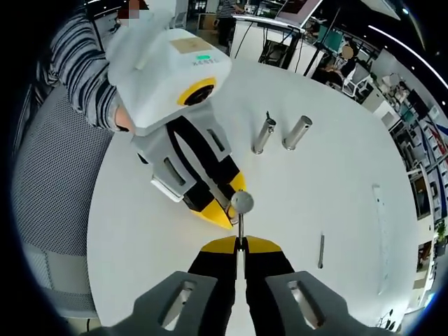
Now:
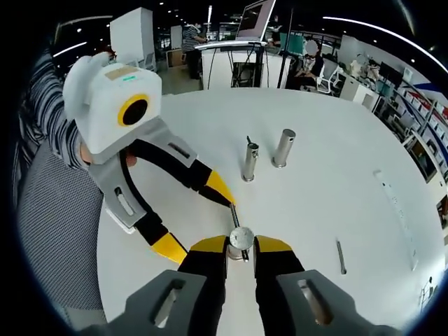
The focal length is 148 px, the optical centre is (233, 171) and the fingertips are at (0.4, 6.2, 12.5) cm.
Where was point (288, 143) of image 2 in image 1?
[302, 129]
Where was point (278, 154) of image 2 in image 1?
[291, 137]
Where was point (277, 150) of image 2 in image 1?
[290, 133]
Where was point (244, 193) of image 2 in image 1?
[251, 164]
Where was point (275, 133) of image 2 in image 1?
[292, 117]
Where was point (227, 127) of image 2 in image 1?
[248, 99]
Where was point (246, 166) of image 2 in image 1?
[259, 139]
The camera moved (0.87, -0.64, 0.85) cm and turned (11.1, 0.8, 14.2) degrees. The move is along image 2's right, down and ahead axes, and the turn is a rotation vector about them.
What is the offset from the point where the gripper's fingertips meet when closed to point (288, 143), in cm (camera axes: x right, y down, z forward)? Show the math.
In image 1: (302, 129)
Lens distortion: too large to triangulate
Depth: about 19.7 cm
Right of the camera: about 7.8 cm
Down from the camera: about -3.9 cm
Offset = (right, down, depth) - fingertips = (7.8, -3.9, 19.7) - (0.4, 6.2, 12.5) = (7.4, -10.1, 7.2) cm
Between the fingers? no
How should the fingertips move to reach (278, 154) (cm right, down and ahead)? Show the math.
In image 1: (291, 137)
Lens distortion: small
Without the rotation = (291, 137) rotated by (-11.1, -0.8, -14.2) degrees = (281, 154)
Shift in x = 281 - 278 = 3 px, too small to triangulate
Depth: about 22.0 cm
Right of the camera: about 7.1 cm
Down from the camera: about -2.6 cm
Offset = (right, down, depth) - fingertips = (7.1, -2.6, 22.0) - (0.4, 6.2, 12.5) = (6.7, -8.8, 9.5) cm
Between the fingers? no
